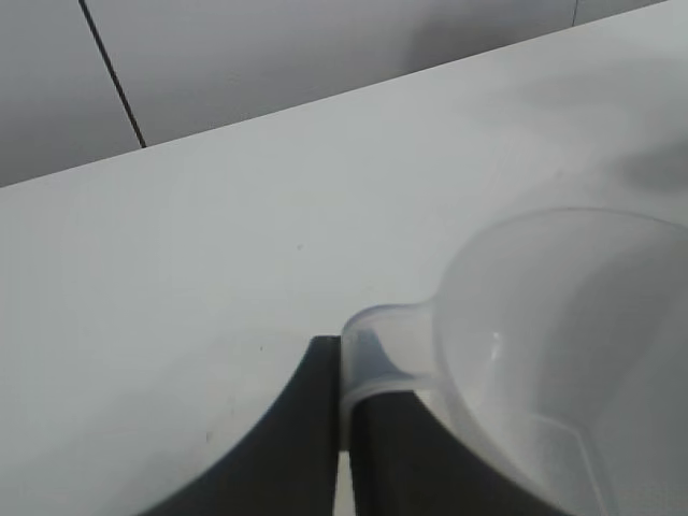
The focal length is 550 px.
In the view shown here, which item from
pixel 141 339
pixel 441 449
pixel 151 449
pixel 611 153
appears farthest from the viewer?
pixel 611 153

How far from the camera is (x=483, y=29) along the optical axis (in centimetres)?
52.6

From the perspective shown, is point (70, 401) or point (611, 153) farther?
point (611, 153)

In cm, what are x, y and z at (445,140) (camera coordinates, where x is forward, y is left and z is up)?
(36.1, -6.2, 6.8)

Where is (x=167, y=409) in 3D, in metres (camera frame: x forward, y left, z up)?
(0.226, 0.074, -0.067)

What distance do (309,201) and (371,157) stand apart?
0.057 metres

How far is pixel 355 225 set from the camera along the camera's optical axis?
30.4cm

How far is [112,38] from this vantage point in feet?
1.321

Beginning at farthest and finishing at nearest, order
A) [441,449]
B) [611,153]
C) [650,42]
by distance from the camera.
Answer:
[650,42]
[611,153]
[441,449]

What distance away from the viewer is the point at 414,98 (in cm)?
40.9

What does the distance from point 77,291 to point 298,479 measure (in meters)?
0.255

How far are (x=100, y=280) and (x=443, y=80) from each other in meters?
0.283

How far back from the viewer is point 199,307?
0.881 feet

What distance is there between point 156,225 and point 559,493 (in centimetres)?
24.6

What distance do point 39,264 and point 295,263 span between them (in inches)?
5.63

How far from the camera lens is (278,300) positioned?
26.6 cm

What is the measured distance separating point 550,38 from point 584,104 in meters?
0.118

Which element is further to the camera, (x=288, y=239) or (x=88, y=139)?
(x=88, y=139)

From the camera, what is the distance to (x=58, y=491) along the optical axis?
0.204 metres

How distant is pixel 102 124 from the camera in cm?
43.8

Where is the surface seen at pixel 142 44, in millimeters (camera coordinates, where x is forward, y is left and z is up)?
(414, 154, 148)

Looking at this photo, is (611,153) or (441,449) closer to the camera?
(441,449)

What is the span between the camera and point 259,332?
9.92 inches
